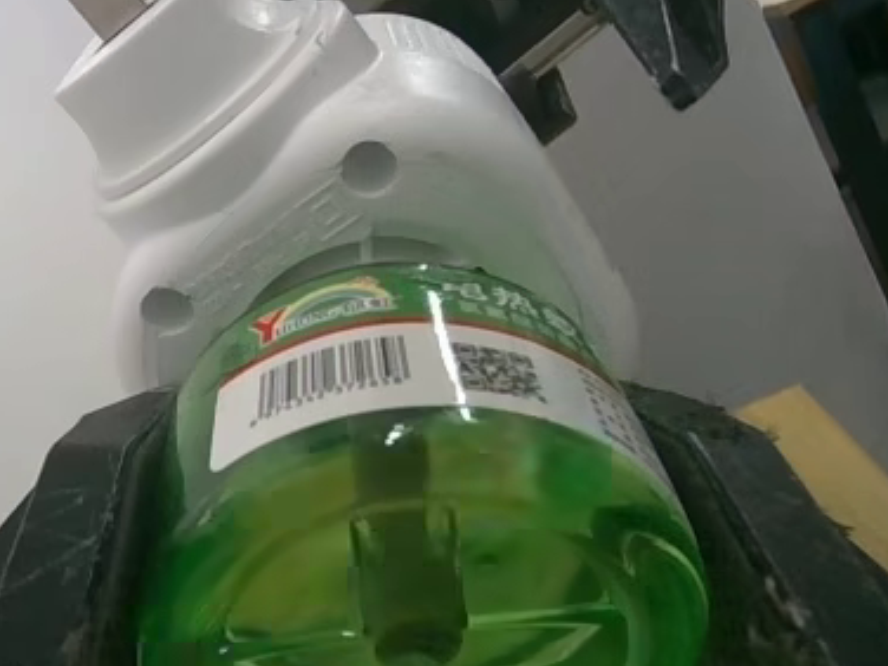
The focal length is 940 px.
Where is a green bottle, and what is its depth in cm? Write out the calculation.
Location: (428, 605)
Edges: (161, 543), (693, 543)
Apparent size = 693 - 161 = 532 px
Physical size ~ 3.8 cm
Distance = focal length * physical size / apparent size = 940 * 3.8 / 532 = 6.7 cm
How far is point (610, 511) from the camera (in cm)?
6.6
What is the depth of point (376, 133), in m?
0.091
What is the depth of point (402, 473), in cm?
6.4
